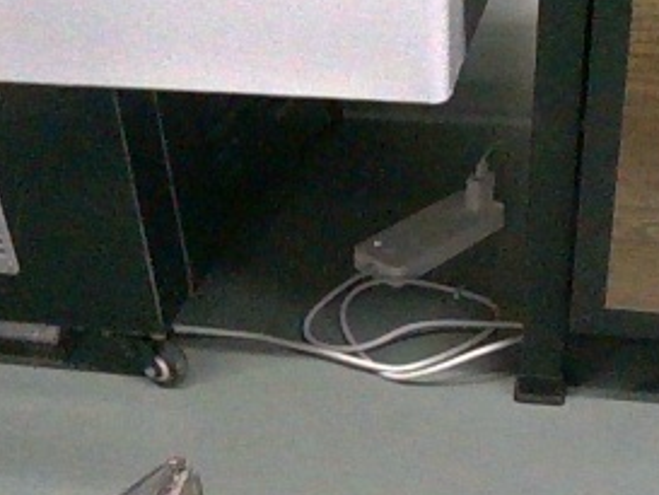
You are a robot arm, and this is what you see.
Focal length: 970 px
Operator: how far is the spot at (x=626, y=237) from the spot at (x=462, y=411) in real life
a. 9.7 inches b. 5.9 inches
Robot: a
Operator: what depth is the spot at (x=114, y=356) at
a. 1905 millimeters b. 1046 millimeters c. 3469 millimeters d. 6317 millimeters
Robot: b
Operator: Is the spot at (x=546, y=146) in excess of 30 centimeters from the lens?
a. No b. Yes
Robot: b
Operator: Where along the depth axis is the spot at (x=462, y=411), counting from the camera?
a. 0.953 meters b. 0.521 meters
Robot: a
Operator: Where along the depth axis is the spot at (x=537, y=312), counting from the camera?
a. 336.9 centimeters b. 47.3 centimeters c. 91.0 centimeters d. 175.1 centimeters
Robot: c
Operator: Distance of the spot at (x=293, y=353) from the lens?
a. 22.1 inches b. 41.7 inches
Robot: b
